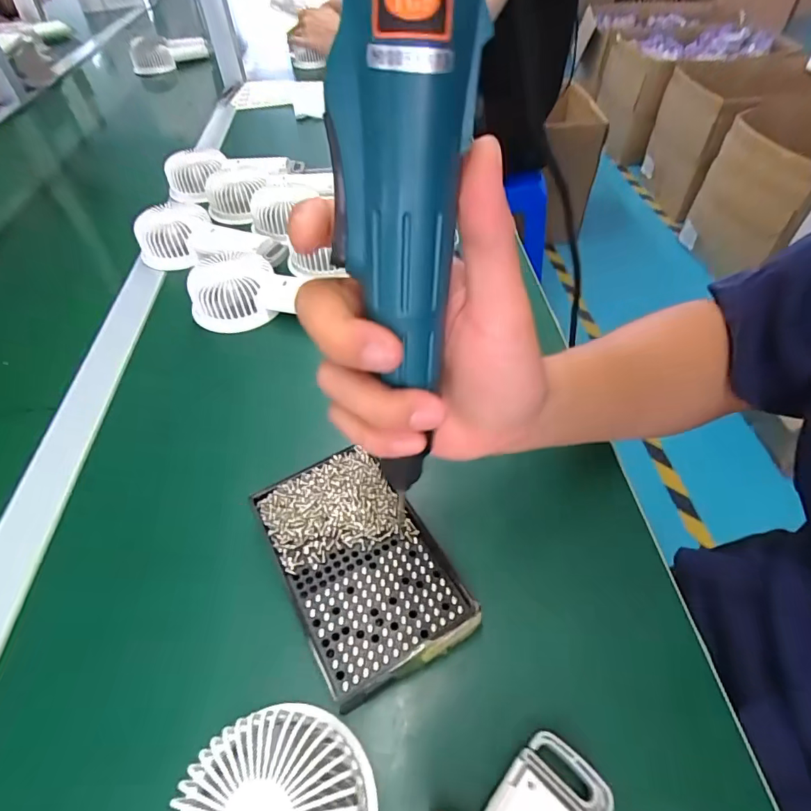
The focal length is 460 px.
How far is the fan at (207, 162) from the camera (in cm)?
61.0
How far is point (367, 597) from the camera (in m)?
0.273
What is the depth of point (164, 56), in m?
1.008
